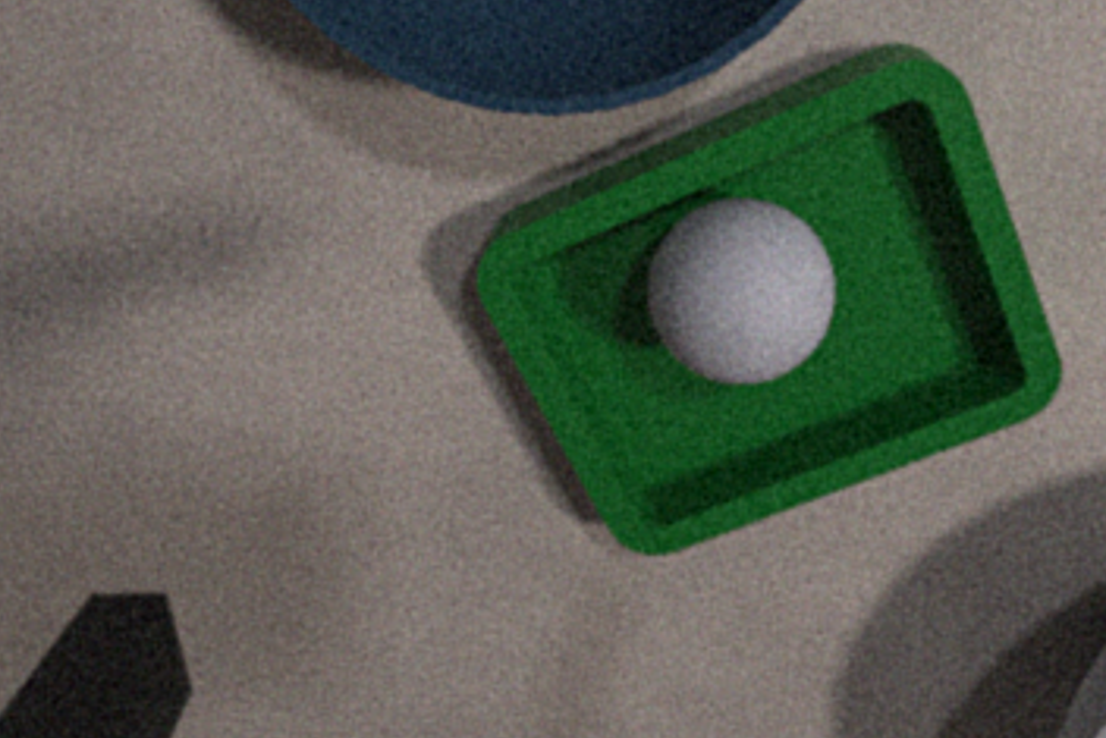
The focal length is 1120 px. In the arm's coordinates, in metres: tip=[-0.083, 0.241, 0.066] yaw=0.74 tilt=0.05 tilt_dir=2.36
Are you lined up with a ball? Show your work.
Ball: pixel (739, 290)
Where the gripper would land: (643, 181)
Error right in the picture: about 0.018 m
Error up in the picture: about -0.016 m
Picture right, in the arm's axes = (cos(yaw), sin(yaw)) = (cos(0.74), sin(0.74)) = (0.738, 0.674)
Picture up, in the arm's axes = (-sin(yaw), cos(yaw)) = (-0.674, 0.738)
Move = error right * picture right + error up * picture up = 0.018 * (0.738, 0.674) + (-0.016) * (-0.674, 0.738) = (0.024, 0.000) m
New position = tip + move = (-0.083, 0.241) + (0.024, 0.000) = (-0.059, 0.241) m
Distance to move = sqrt(0.024^2 + 0.000^2) = 0.024 m
Lined up (within 0.02 m)? 0.024 >= 0.02, so no
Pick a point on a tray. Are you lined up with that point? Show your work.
Tray: pixel (878, 356)
Where the gripper would land: (643, 181)
Error right in the picture: about 0.055 m
Error up in the picture: about -0.050 m
Picture right, in the arm's axes = (cos(yaw), sin(yaw)) = (cos(0.74), sin(0.74)) = (0.738, 0.674)
Picture up, in the arm's axes = (-sin(yaw), cos(yaw)) = (-0.674, 0.738)
Move = error right * picture right + error up * picture up = 0.055 * (0.738, 0.674) + (-0.050) * (-0.674, 0.738) = (0.074, 0.000) m
New position = tip + move = (-0.083, 0.241) + (0.074, 0.000) = (-0.009, 0.241) m
Distance to move = sqrt(0.074^2 + 0.000^2) = 0.074 m
Lined up (within 0.02 m)? 0.074 >= 0.02, so no
